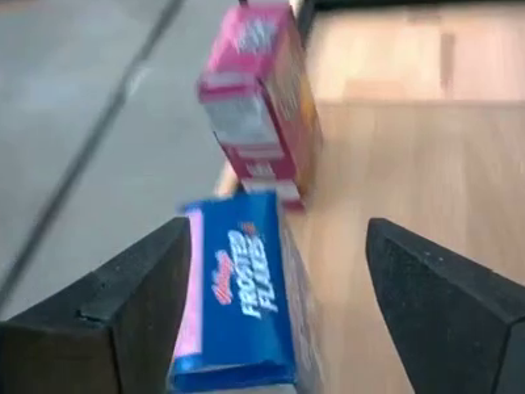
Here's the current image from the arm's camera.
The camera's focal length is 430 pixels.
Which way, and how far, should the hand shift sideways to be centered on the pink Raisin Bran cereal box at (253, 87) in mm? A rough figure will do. Left by 4 millimetres
